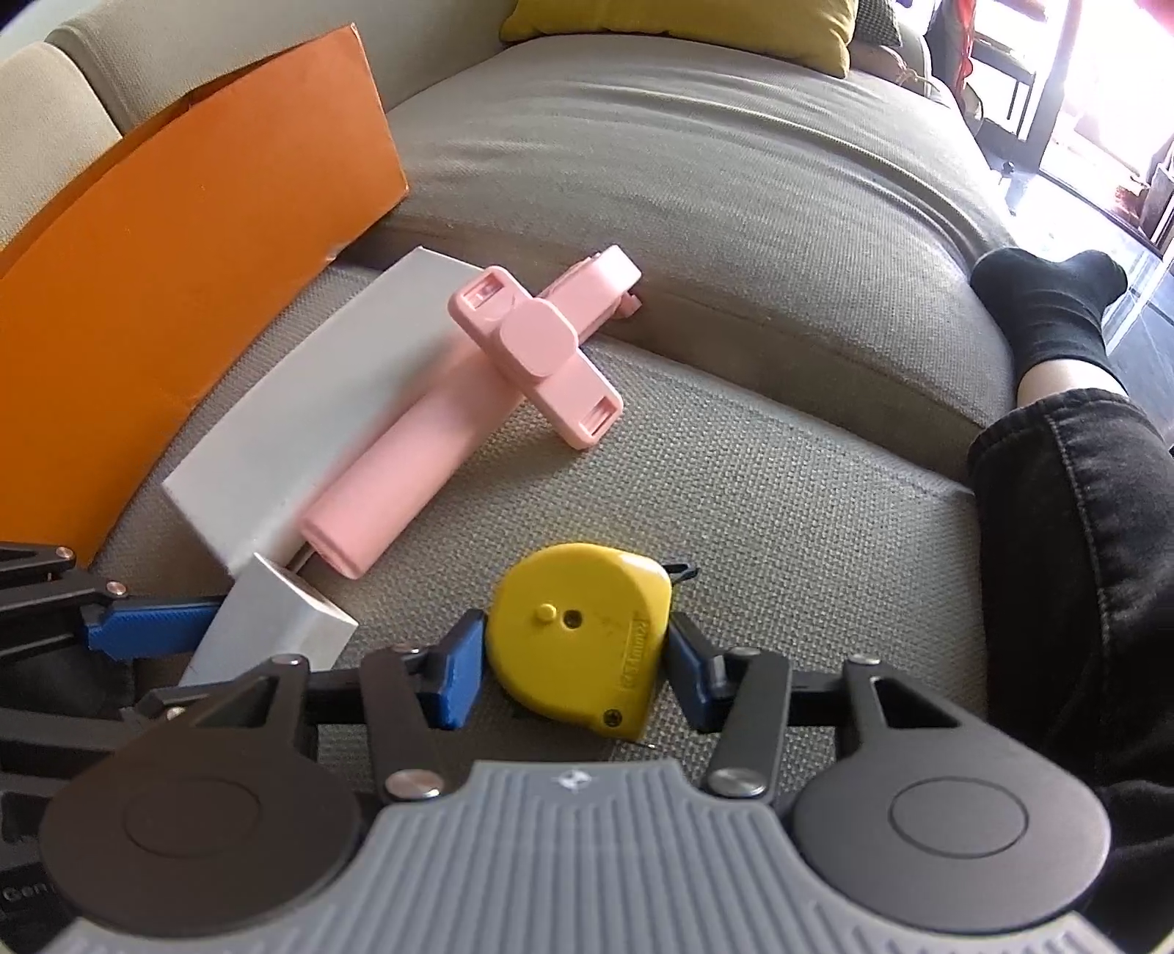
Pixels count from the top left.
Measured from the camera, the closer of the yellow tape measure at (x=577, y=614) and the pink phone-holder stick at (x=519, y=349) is the yellow tape measure.
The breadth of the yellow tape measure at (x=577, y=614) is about 3.9 cm.
